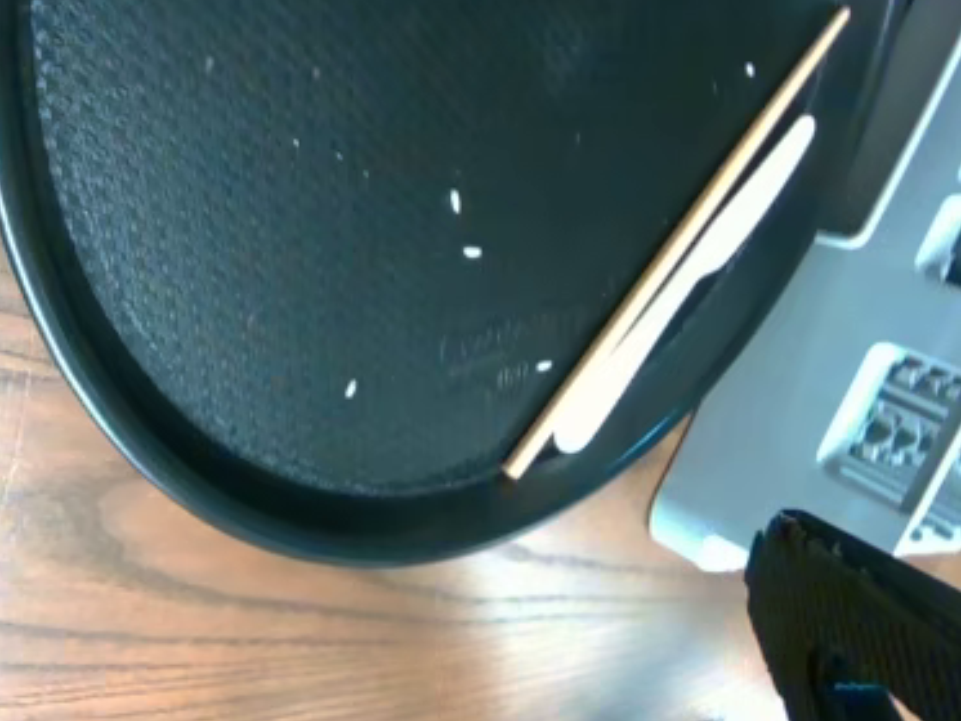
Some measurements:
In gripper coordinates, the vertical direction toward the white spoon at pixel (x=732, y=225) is down.
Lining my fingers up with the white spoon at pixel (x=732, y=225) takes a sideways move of 159 mm right.
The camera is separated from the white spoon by 354 mm.
